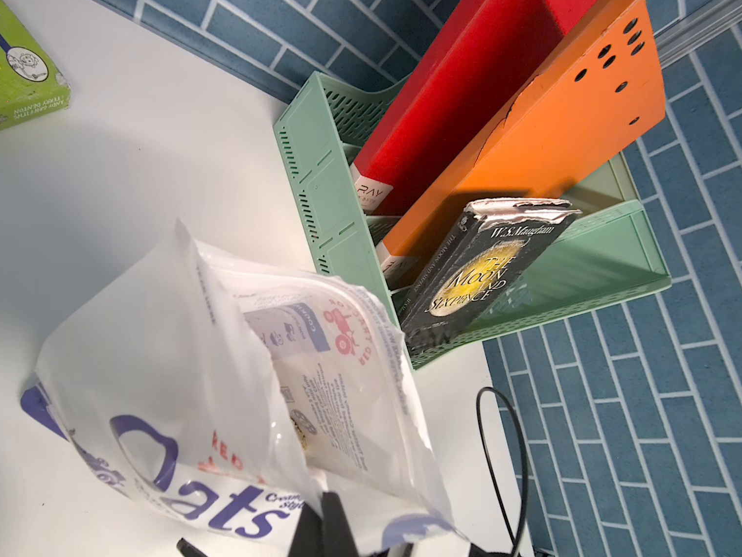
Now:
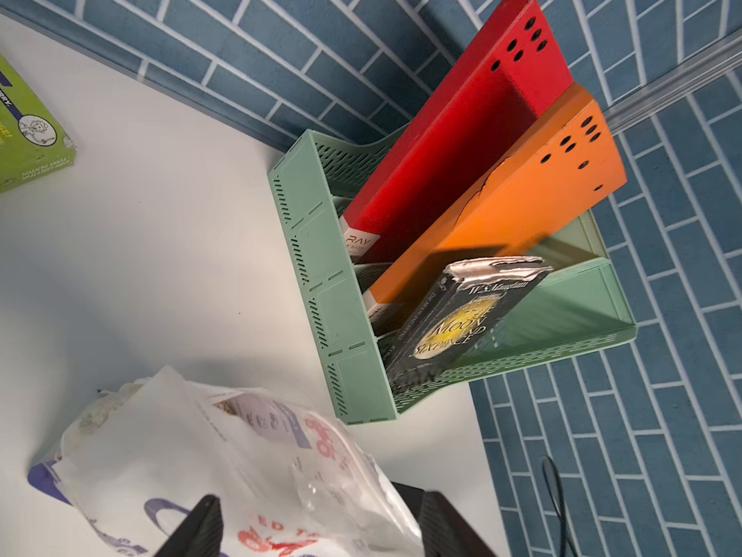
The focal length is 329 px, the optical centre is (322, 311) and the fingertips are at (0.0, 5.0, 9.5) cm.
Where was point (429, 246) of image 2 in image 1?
[448, 187]
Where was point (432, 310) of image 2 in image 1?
[451, 255]
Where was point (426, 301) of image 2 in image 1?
[444, 245]
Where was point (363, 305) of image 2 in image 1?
[376, 258]
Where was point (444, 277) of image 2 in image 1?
[464, 216]
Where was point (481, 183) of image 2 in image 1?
[506, 109]
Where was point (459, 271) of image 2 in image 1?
[481, 210]
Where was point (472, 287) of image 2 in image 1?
[494, 227]
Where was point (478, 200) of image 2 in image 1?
[503, 129]
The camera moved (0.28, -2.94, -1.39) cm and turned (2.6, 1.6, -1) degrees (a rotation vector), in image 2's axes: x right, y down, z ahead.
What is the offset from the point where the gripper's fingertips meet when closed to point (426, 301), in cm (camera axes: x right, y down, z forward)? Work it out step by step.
In image 1: (444, 245)
Lens distortion: small, but non-square pixels can throw off triangulation
Depth ≈ 30.0 cm
Right of the camera = (x - centre x) * depth / focal length = (426 - 322) * 30.0 / 329 = 9.5 cm
Down from the camera = (y - centre y) * depth / focal length = (301 - 311) * 30.0 / 329 = -0.9 cm
Offset = (right, down, depth) - fingertips = (9.5, -0.9, 30.0) - (0.0, 5.0, 9.5) = (9.5, -5.9, 20.5) cm
Is that point where the fingertips would close? no
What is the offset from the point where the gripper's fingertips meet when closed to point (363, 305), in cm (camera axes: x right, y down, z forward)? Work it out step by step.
In image 1: (376, 258)
Lens distortion: small, but non-square pixels can throw off triangulation
Depth ≈ 35.5 cm
Right of the camera = (x - centre x) * depth / focal length = (363 - 322) * 35.5 / 329 = 4.4 cm
Down from the camera = (y - centre y) * depth / focal length = (305 - 311) * 35.5 / 329 = -0.6 cm
Offset = (right, down, depth) - fingertips = (4.4, -0.6, 35.5) - (0.0, 5.0, 9.5) = (4.4, -5.6, 26.0) cm
Is that point where the fingertips would close? no
